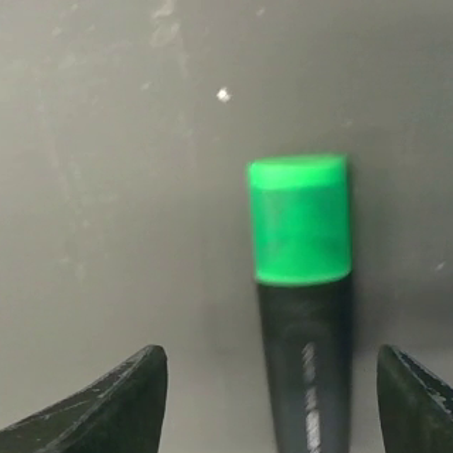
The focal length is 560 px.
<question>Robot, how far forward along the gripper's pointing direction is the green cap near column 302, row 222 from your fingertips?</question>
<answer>1.1 in</answer>
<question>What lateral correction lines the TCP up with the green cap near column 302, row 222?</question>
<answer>0.3 in to the right</answer>
